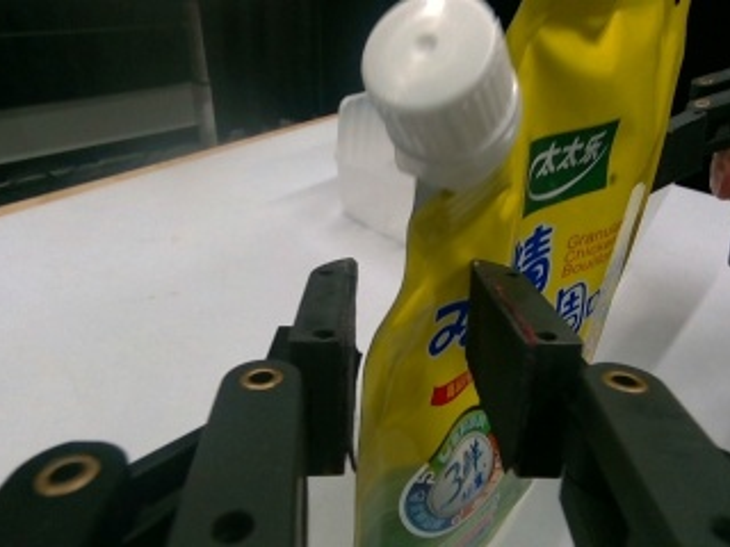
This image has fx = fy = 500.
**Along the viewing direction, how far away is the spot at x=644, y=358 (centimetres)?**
35.2 cm

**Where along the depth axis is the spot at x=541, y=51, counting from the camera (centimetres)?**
13.0 cm

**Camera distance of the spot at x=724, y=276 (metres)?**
0.443 m

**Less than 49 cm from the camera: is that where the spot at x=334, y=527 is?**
yes

